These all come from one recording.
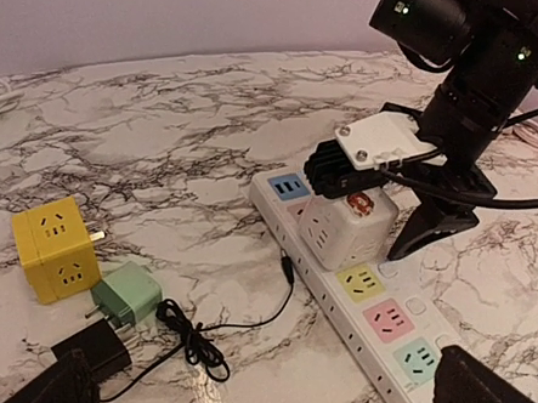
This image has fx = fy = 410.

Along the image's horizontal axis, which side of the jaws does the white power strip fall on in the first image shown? Right.
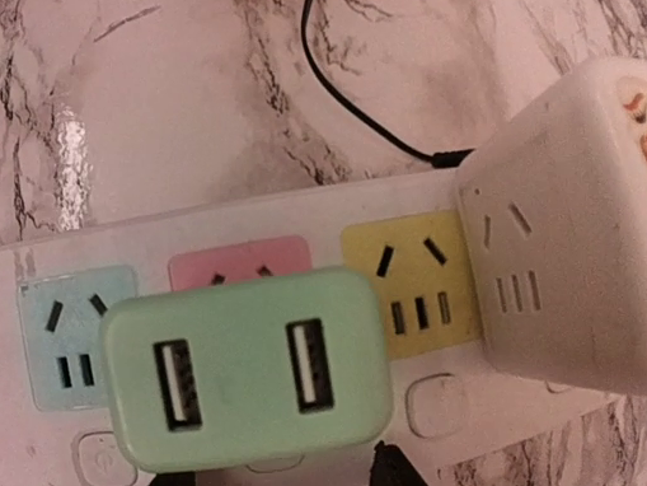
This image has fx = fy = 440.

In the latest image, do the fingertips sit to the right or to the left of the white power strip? Right.
